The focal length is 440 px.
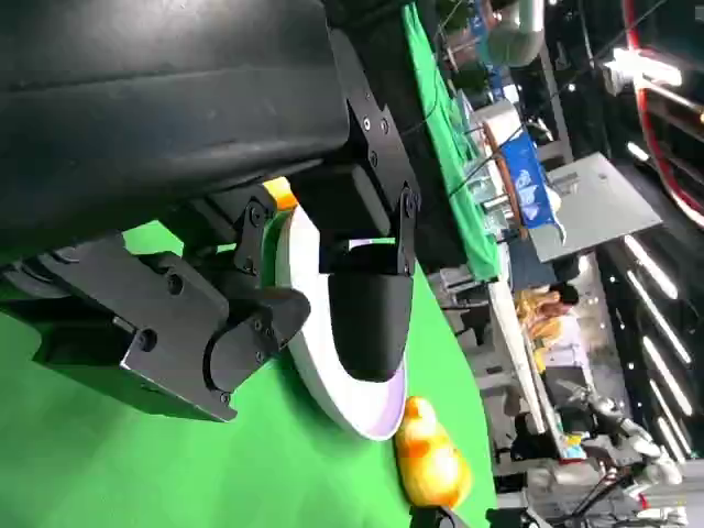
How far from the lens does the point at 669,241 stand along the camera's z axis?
505.2 centimetres

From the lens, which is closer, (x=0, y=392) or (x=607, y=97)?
(x=0, y=392)

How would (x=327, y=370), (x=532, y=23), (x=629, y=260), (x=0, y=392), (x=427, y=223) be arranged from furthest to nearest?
(x=629, y=260)
(x=532, y=23)
(x=427, y=223)
(x=327, y=370)
(x=0, y=392)

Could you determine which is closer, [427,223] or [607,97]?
[427,223]

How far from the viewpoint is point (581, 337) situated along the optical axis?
5.407 meters

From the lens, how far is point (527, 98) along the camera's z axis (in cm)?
577.6

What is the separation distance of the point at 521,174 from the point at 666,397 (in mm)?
5370

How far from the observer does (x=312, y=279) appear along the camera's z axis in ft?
1.103

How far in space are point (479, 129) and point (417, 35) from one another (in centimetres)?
49.2

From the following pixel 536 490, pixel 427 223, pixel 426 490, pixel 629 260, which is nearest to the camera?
pixel 426 490

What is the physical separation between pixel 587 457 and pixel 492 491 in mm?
2434

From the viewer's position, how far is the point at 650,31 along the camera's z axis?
4865mm

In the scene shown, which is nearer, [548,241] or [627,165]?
[548,241]

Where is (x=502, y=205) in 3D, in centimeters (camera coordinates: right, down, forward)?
(37.6, -15.8, 113.0)

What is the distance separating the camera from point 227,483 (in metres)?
0.197

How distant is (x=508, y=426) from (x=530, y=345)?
3.629ft

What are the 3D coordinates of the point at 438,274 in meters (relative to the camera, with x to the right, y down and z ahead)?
(0.208, 0.023, 1.126)

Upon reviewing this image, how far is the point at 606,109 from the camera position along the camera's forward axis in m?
5.510

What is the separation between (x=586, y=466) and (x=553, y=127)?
4702 millimetres

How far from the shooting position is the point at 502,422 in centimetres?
348.6

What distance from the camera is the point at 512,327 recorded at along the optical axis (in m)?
1.441

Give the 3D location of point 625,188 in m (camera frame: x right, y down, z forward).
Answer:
(0.893, -0.258, 1.434)

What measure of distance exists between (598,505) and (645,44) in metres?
5.142
